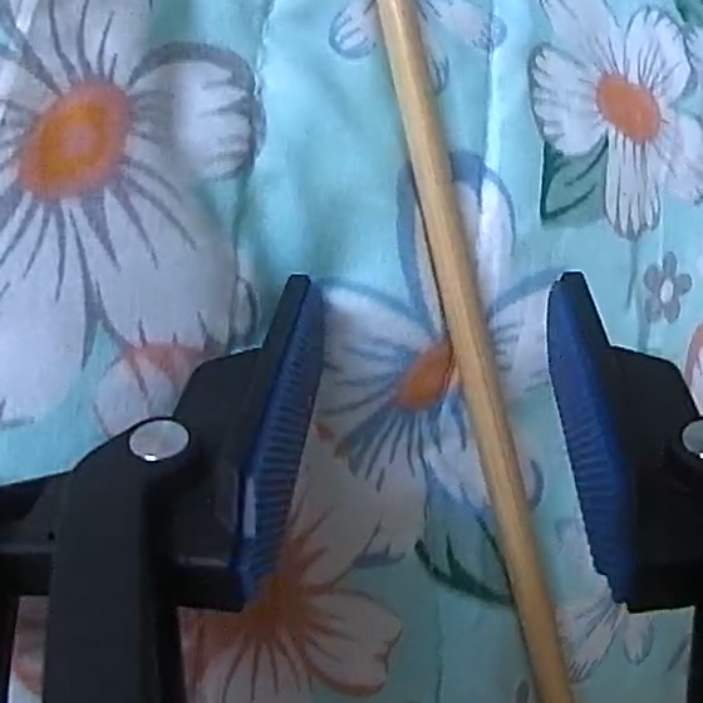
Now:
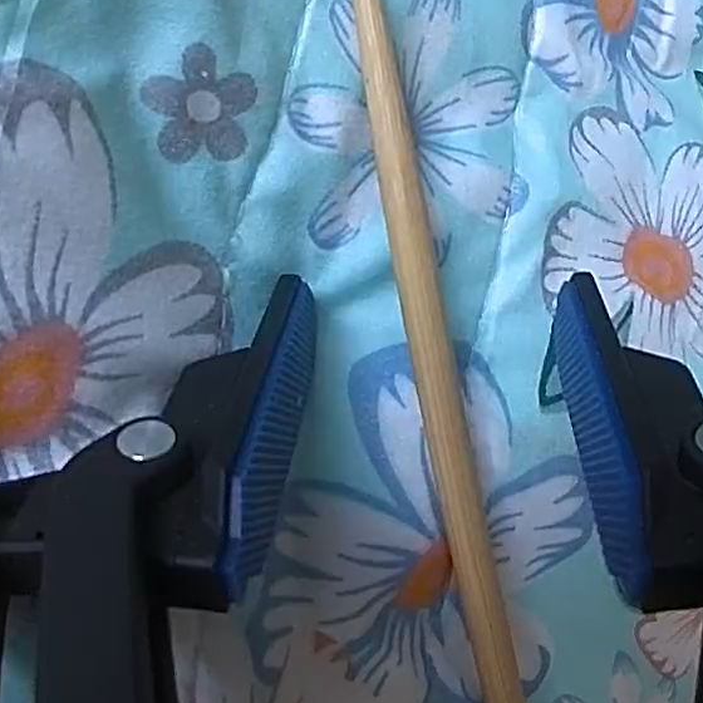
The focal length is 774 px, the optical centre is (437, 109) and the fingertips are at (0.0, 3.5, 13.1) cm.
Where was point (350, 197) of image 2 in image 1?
[363, 15]
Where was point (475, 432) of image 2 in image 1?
[476, 242]
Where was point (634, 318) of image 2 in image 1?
[610, 152]
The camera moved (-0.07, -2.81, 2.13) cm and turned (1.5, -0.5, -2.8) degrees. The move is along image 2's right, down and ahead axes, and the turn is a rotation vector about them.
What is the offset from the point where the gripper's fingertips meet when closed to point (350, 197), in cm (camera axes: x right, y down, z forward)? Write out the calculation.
In image 1: (363, 15)
Lens distortion: small
Corrected for the turn = (363, 15) rotated by (-1.5, 0.5, 2.8) degrees = (374, 32)
Parallax in y = 32 - 197 = -165 px
Pixels from centre = 32 - 109 = -77 px
Depth = (focal length * move down - pixels from centre * move ahead) / parallax = (774 * (-2.81) - (-77) * 2.13) / (-165) = (-2174.94 - (-164.01)) / (-165) = -2010.93 / (-165) = 12.2 cm
Right of the camera = (x - centre x) * depth / focal length = (350 - 437) * 12.2 / 774 = -1.4 cm
Down from the camera = (y - centre y) * depth / focal length = (197 - 109) * 12.2 / 774 = 1.4 cm
Offset = (right, down, depth) - fingertips = (-1.4, 1.4, 12.2) - (0.0, 3.5, 13.1) = (-1.4, -2.1, -0.9) cm
Would the fingertips close on that exact spot? no
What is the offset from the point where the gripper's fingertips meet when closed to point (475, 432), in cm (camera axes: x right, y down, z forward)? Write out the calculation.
In image 1: (476, 242)
Lens distortion: too large to triangulate
Depth by eye ~ 12.2 cm
Right of the camera ~ 0.6 cm
Down from the camera ~ 5.4 cm
Offset = (right, down, depth) - fingertips = (0.6, 5.4, 12.2) - (0.0, 3.5, 13.1) = (0.6, 1.9, -0.9) cm
Would the fingertips close on that exact spot? maybe
